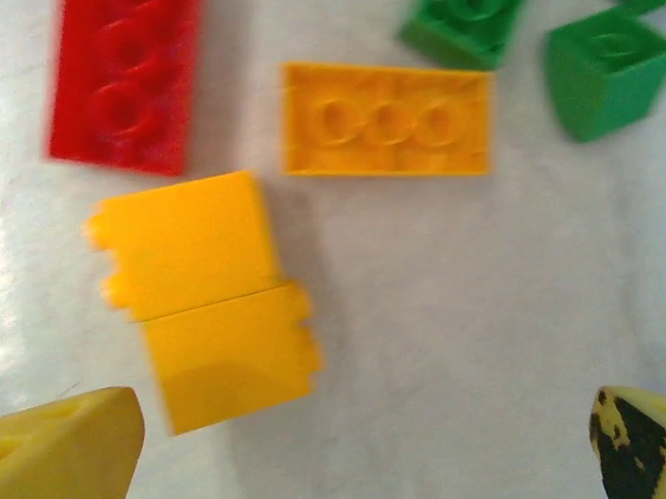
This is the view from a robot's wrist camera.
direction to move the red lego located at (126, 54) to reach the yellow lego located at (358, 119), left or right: right
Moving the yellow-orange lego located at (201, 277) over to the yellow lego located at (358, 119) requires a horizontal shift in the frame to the right.
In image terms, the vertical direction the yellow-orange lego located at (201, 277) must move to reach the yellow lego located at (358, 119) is up.
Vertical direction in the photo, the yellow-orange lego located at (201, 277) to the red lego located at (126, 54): up.
